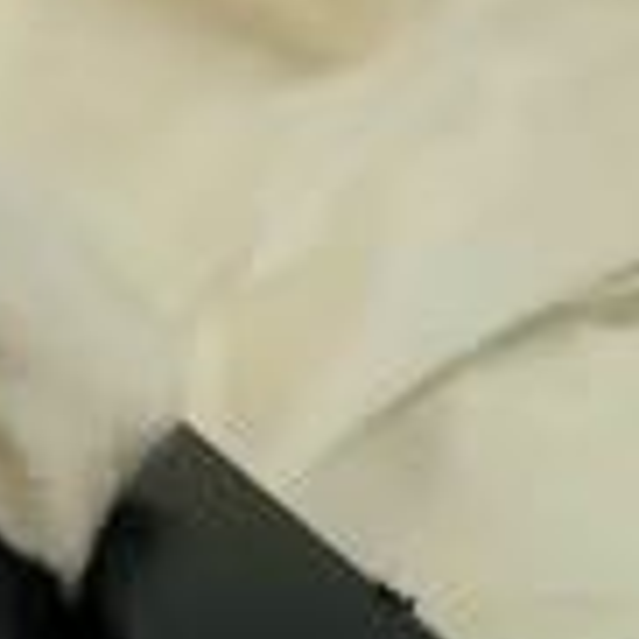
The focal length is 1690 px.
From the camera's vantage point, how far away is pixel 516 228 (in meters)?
0.34

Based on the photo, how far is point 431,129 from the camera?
32.9 centimetres

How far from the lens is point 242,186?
31.3 cm

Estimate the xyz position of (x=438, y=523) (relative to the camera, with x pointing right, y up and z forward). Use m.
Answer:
(0.023, -0.040, 0.347)

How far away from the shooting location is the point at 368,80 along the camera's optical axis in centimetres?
32.3

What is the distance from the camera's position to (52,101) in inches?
11.61

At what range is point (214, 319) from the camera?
310 millimetres

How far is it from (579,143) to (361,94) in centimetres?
5.0

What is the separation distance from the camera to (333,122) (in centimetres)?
32.1

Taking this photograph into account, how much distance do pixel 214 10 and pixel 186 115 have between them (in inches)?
0.81

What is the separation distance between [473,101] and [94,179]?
0.259 feet

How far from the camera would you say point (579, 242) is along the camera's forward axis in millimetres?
347

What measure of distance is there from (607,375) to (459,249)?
5.4 centimetres

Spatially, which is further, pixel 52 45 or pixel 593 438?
pixel 593 438

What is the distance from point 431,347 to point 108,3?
0.09 metres

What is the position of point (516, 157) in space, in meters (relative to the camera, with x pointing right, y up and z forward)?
(0.038, 0.032, 0.337)

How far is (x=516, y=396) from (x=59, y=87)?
11.8 centimetres

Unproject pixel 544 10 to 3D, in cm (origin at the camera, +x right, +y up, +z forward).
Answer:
(4.4, 6.1, 33.8)

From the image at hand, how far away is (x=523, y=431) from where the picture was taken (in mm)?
356
